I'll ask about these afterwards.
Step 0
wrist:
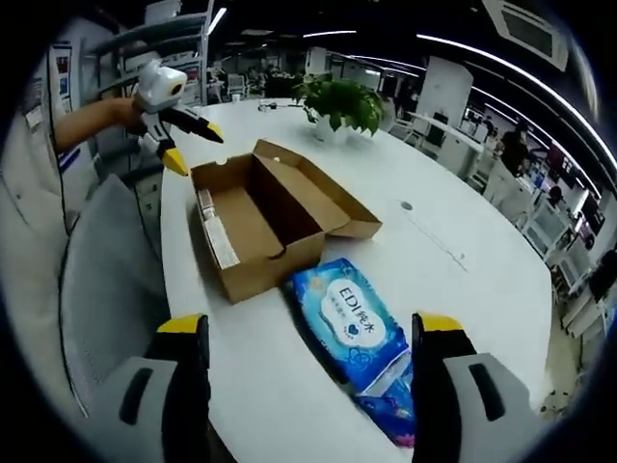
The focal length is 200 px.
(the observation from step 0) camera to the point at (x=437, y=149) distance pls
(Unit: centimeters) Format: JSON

{"answer_cm": 376.6}

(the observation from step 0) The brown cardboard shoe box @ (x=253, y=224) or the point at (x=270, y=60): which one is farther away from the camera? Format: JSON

{"answer": "point at (x=270, y=60)"}

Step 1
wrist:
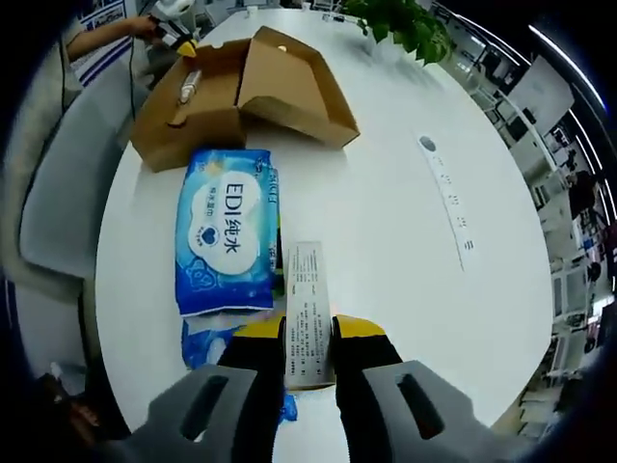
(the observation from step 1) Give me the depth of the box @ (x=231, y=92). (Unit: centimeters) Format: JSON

{"answer_cm": 31.3}

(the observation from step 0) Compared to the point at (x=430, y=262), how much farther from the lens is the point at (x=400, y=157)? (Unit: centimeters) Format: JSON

{"answer_cm": 42.3}

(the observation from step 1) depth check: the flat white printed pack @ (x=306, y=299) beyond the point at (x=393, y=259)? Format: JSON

{"answer": false}

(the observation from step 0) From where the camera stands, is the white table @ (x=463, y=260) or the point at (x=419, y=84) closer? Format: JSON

{"answer": "white table @ (x=463, y=260)"}

